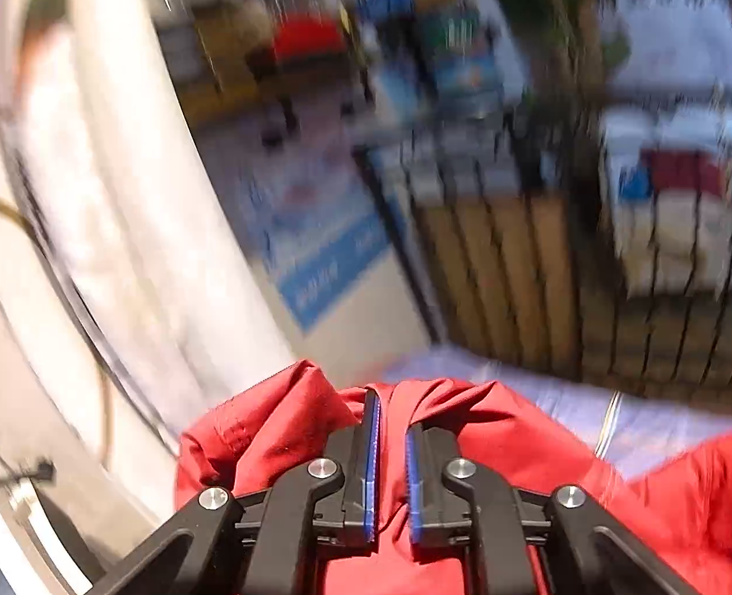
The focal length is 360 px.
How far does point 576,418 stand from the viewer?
0.55m

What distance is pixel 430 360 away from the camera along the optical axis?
0.88m

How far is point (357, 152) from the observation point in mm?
1124

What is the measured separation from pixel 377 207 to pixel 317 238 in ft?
0.94

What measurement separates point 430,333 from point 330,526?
4.745 feet

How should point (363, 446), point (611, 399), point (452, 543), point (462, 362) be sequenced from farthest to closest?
point (462, 362) > point (611, 399) > point (363, 446) > point (452, 543)

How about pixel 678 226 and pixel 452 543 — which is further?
pixel 678 226

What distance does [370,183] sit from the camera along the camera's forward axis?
46.38 inches

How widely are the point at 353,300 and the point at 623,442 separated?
2.897ft

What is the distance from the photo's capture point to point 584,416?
0.55 metres

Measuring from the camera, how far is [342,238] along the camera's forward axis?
1107 mm

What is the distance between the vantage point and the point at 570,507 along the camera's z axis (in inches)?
2.23

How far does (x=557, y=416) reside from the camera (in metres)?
0.57

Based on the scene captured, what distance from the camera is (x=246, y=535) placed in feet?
0.21

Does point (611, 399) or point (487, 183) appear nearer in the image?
point (611, 399)

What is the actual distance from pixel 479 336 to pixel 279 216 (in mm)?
846

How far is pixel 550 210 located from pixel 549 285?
0.24 m

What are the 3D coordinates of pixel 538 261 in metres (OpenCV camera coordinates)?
(0.493, -0.107, 0.939)

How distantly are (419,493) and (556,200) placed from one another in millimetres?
923

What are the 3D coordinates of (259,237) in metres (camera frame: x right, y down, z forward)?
(-0.278, -0.157, 0.890)

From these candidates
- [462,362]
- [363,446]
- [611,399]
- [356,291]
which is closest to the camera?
[363,446]

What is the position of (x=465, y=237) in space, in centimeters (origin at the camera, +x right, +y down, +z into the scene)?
(31.4, -19.3, 108.8)

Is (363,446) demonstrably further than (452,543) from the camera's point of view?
Yes
